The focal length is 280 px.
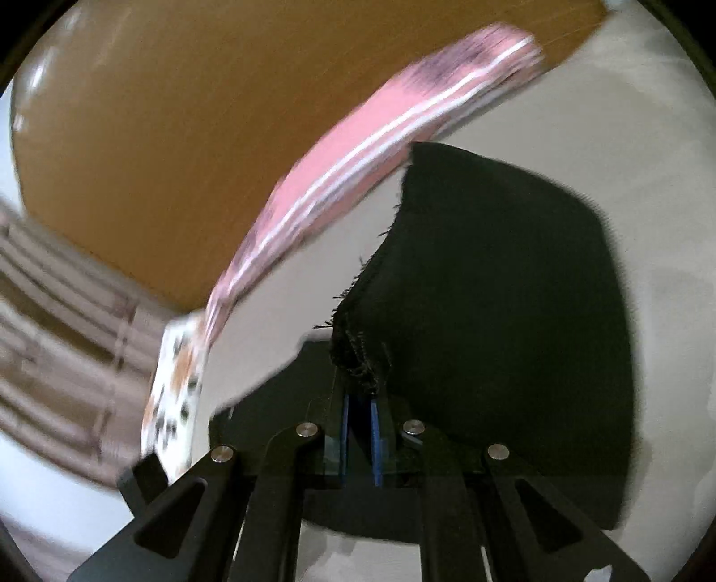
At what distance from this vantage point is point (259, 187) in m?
0.640

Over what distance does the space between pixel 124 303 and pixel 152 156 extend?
785mm

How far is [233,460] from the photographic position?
63 mm

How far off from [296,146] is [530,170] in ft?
1.630

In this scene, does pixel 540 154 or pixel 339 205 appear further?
pixel 339 205

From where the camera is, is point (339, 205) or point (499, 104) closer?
point (499, 104)

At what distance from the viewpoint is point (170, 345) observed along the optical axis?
0.888m

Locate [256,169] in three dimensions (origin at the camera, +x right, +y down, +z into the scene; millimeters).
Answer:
(-245, -332, 590)

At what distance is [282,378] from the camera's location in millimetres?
378

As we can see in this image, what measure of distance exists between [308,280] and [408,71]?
1.360ft

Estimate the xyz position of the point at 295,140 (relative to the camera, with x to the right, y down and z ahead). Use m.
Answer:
(-0.136, -0.365, 0.528)

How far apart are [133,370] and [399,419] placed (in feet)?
4.397

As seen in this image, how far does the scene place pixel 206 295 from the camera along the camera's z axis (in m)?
1.078

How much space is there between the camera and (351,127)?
0.394 meters

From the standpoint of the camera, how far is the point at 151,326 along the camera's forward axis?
40.17 inches

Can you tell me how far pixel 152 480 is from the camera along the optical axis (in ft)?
0.614

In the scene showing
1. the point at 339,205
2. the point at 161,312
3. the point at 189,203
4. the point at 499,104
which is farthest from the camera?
the point at 161,312

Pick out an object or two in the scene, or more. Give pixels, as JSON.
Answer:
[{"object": "black pants", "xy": [500, 286]}]
